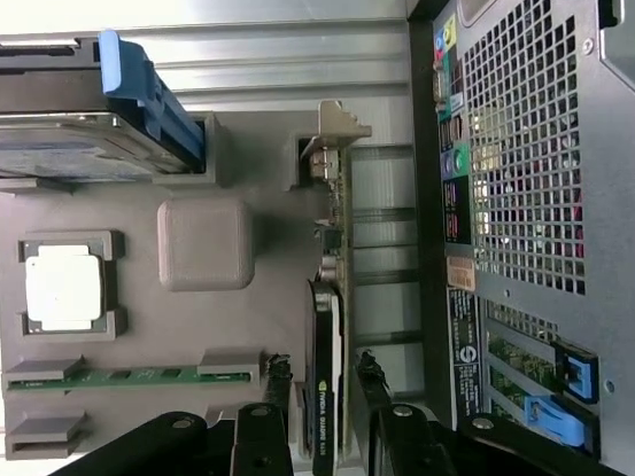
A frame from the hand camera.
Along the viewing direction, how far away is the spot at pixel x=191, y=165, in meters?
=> 0.227 meters.
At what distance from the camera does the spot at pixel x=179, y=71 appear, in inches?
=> 10.9 inches.
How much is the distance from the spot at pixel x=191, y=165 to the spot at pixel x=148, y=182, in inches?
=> 2.3 inches.
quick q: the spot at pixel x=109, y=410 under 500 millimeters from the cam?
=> Yes.
